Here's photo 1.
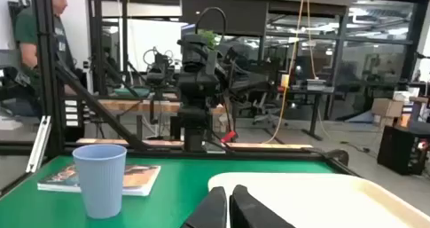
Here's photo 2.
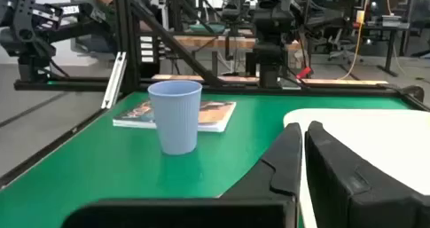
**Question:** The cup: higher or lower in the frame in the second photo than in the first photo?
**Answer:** higher

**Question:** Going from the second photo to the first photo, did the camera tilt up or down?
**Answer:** up

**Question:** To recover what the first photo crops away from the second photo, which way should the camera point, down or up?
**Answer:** down

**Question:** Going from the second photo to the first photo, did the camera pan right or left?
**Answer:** right

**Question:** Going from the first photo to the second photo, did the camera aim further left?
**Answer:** yes

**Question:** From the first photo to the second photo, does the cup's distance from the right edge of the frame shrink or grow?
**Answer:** shrink

